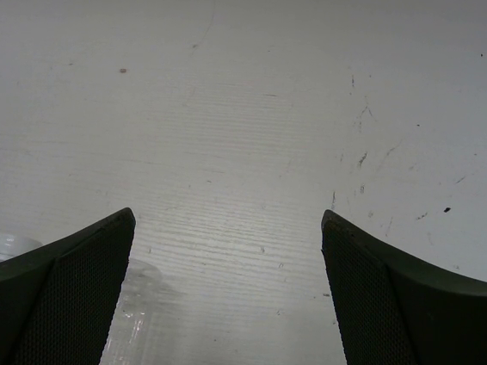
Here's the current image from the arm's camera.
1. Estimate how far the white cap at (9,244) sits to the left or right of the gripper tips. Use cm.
13.7 to the left
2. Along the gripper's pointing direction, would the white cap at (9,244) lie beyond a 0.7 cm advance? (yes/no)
Yes.
